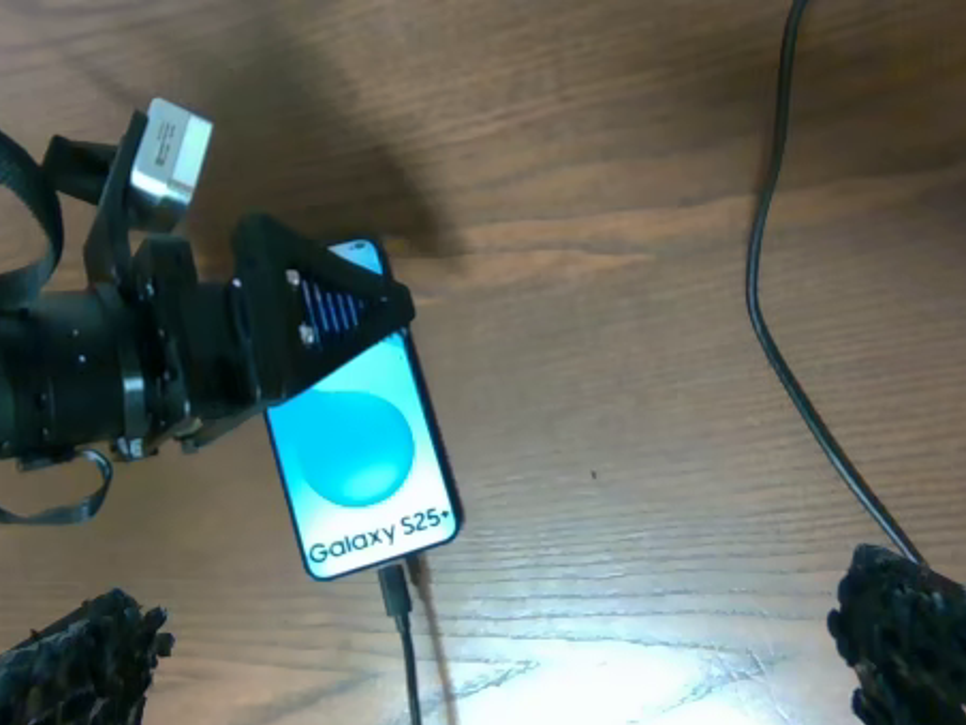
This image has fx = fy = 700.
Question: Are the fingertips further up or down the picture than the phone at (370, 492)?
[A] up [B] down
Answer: B

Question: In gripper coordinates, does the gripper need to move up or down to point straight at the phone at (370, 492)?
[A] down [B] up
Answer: A

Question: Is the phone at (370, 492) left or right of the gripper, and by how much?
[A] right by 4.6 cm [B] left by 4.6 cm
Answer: B

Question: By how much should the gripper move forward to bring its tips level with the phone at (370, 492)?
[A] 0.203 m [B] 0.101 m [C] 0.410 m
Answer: A

